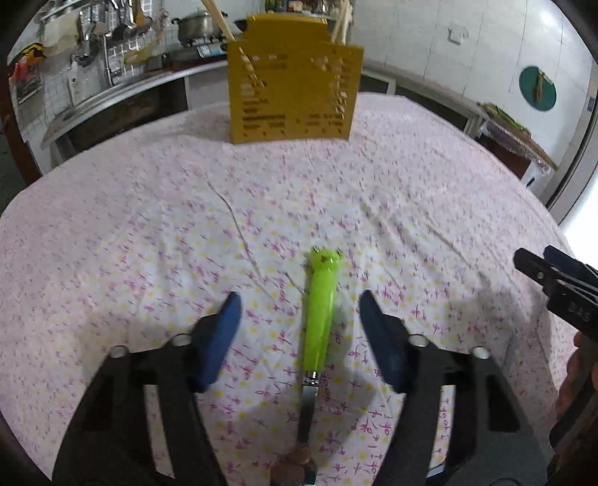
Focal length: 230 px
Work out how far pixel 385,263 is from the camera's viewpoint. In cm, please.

approximately 16.4 centimeters

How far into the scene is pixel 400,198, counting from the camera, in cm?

approximately 21.4 centimeters

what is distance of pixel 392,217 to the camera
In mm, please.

approximately 196 millimeters

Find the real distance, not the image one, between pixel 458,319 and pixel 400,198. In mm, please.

approximately 130 millimeters

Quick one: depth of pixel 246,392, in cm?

approximately 10.3 centimeters

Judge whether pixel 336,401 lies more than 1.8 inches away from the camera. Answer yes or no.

yes

